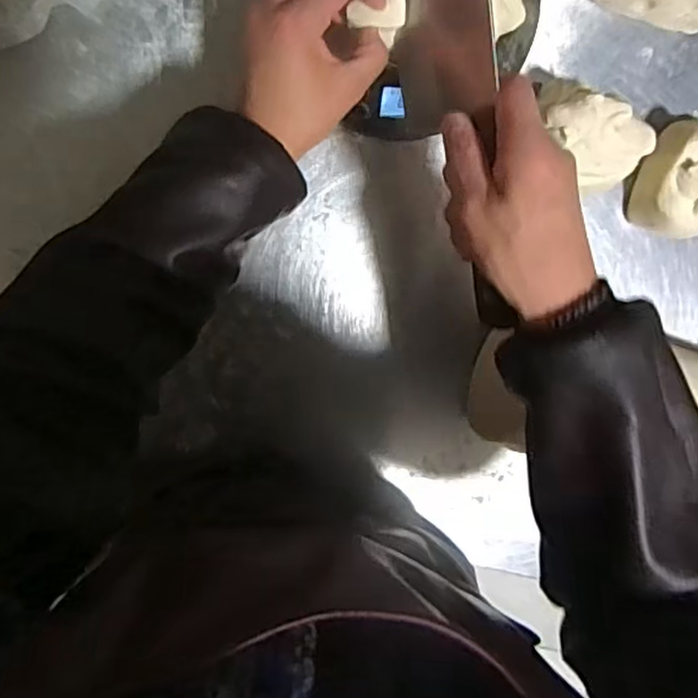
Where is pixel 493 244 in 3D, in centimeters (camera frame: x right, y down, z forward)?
(7.4, -5.7, 34.0)

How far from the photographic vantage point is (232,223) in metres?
0.357

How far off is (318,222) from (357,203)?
0.034m

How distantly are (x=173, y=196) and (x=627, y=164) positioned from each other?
0.338 m

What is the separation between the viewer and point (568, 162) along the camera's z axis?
337 mm

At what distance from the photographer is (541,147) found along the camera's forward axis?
1.082 ft

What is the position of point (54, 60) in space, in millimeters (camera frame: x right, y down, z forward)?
(-211, -207, 423)

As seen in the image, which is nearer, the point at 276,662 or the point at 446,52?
the point at 276,662

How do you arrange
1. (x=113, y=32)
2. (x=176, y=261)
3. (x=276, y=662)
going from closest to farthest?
1. (x=276, y=662)
2. (x=176, y=261)
3. (x=113, y=32)

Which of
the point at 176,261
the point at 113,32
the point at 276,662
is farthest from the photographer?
the point at 113,32

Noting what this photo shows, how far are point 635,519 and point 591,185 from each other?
9.71 inches

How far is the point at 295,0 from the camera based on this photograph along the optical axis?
0.332 meters

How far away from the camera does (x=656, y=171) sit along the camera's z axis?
0.499 m

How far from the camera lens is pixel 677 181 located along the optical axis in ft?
1.595

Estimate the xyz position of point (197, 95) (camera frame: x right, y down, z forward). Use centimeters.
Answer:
(-11.4, -19.1, 45.5)

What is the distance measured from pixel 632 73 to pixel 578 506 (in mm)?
341

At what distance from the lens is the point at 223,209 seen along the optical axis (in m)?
0.352

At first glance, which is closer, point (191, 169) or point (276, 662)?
point (276, 662)

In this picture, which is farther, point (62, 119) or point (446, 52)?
point (62, 119)

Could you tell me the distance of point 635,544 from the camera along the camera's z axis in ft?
1.151

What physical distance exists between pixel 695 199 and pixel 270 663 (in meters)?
0.445

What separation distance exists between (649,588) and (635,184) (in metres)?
0.305

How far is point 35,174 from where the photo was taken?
443mm
